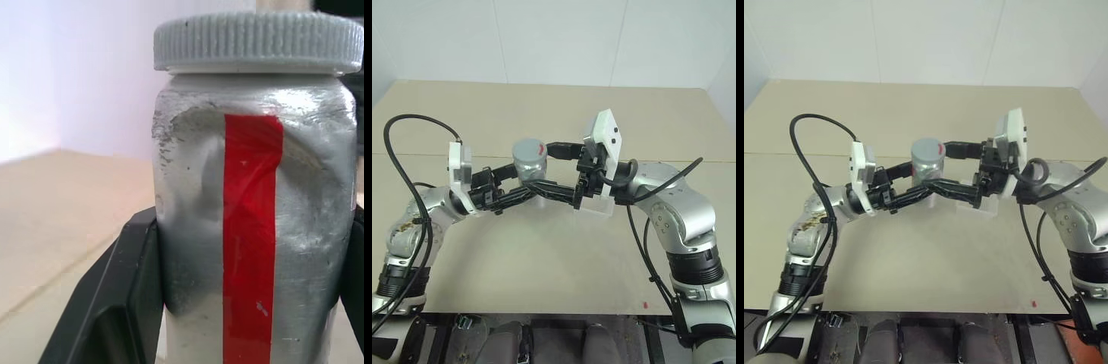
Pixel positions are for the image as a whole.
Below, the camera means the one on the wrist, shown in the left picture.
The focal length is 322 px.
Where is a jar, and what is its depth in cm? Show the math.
Pixel: (249, 243)
Edges: (155, 196), (354, 201)
Size in the image = sqrt((354 - 155)**2 + (201 - 196)**2) = 199 px
True size ~ 4.6 cm
Depth = focal length * true size / size in the image = 322 * 4.6 / 199 = 7.4 cm
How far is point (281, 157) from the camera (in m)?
0.06
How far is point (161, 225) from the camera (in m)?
0.08
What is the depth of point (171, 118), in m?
0.07
